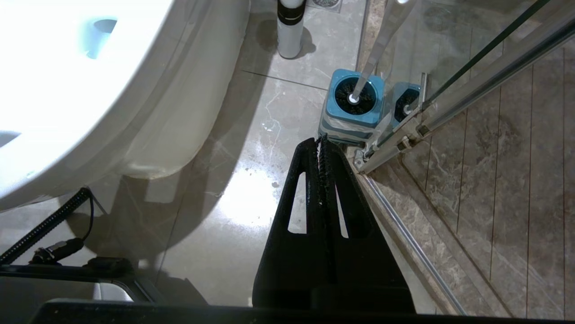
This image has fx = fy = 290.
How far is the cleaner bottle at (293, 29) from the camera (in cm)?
63.8
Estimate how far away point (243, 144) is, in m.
0.66
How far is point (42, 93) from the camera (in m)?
0.44
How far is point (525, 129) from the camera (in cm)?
66.1
